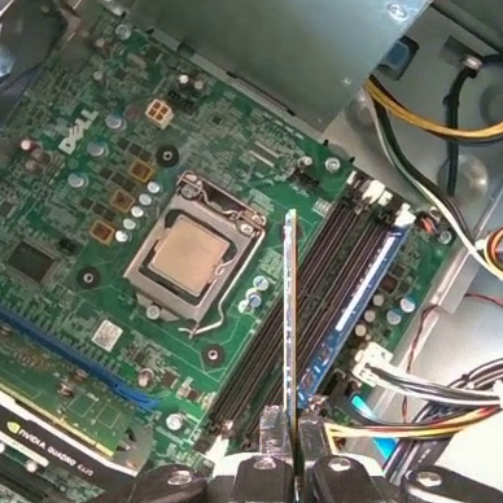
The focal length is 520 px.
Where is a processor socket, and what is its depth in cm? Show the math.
Location: (202, 241)
Edge pixels: (162, 306), (230, 194)
Apparent size = sqrt((230 - 162)^2 + (306 - 194)^2) = 131 px
True size ≈ 6.8 cm
Depth = focal length * true size / apparent size = 520 * 6.8 / 131 = 27.0 cm
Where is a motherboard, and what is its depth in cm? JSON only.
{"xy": [73, 331], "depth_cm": 26.4}
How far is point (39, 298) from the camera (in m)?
0.263
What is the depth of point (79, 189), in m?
0.268
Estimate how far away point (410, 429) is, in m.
0.224
